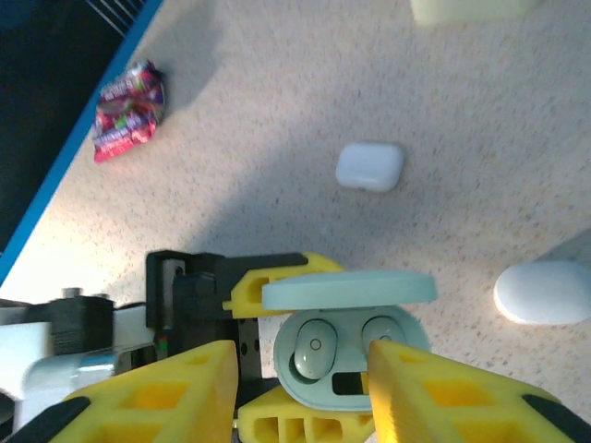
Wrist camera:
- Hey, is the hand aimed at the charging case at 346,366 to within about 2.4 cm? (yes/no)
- no
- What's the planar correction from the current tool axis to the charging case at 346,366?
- Right: 17 mm, down: 34 mm.
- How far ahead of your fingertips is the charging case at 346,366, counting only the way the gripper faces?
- Approximately 28 mm.
